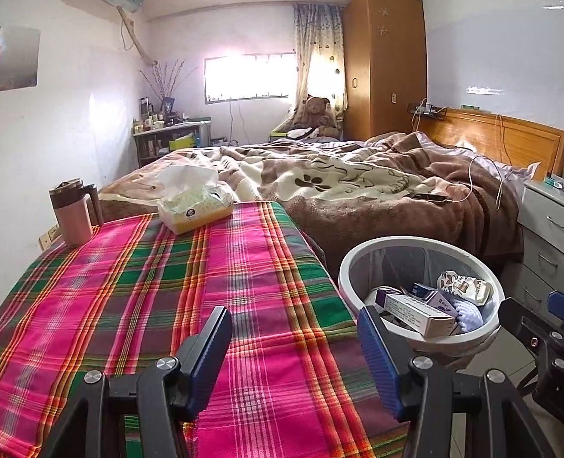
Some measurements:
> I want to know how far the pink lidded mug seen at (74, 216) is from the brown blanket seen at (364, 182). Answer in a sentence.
distance from the pink lidded mug seen at (74, 216) to the brown blanket seen at (364, 182) is roughly 92.5cm
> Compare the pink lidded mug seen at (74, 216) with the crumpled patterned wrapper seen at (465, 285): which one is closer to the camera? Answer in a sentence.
Of the pink lidded mug seen at (74, 216) and the crumpled patterned wrapper seen at (465, 285), the shallower in depth is the crumpled patterned wrapper.
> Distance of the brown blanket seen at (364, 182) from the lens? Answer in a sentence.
Relative to the camera, the brown blanket seen at (364, 182) sits at a depth of 95.5cm.
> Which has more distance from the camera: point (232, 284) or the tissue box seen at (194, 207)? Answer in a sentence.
For the tissue box seen at (194, 207) versus point (232, 284), the deeper object is the tissue box seen at (194, 207).
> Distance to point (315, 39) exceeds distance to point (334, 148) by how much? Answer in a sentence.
From the viewpoint, point (315, 39) is farther than point (334, 148) by approximately 59.6cm.
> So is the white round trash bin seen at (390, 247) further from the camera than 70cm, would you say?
no
